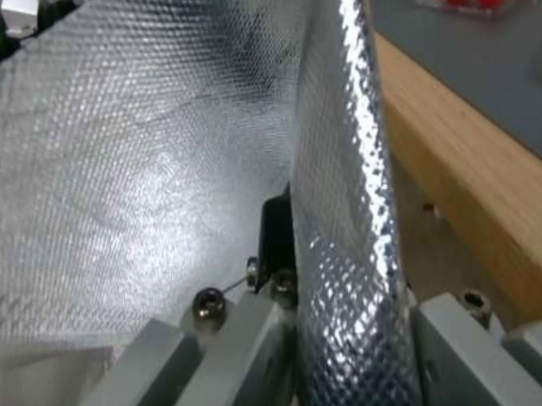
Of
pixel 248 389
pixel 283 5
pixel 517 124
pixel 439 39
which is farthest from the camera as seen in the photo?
pixel 439 39

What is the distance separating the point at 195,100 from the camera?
5.94 inches

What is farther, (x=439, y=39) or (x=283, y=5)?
(x=439, y=39)

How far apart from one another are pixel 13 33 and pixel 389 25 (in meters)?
0.31

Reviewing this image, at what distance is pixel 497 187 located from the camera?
0.15 m

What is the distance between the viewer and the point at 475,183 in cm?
15.0

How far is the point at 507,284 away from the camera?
5.34 inches

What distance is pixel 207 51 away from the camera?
14.2 cm

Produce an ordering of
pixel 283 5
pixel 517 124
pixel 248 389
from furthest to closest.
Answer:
pixel 517 124 → pixel 283 5 → pixel 248 389

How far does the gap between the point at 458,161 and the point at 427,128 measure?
0.03 meters

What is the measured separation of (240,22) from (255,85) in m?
0.02

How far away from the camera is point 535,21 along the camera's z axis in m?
0.24

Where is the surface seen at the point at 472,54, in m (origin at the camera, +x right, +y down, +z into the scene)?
(0.124, -0.068, 0.229)

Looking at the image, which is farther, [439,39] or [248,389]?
[439,39]

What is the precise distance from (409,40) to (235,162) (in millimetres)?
156

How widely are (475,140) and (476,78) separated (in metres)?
0.06

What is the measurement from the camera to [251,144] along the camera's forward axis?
16.8cm

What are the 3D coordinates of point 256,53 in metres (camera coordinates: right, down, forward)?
(-0.005, -0.044, 0.148)

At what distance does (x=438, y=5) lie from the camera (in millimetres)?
288

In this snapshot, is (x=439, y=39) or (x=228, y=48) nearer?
(x=228, y=48)

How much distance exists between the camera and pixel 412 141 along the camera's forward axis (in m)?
0.18

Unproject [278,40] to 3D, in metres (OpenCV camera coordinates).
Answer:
(0.003, -0.047, 0.146)

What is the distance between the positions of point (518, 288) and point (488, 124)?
0.224 ft
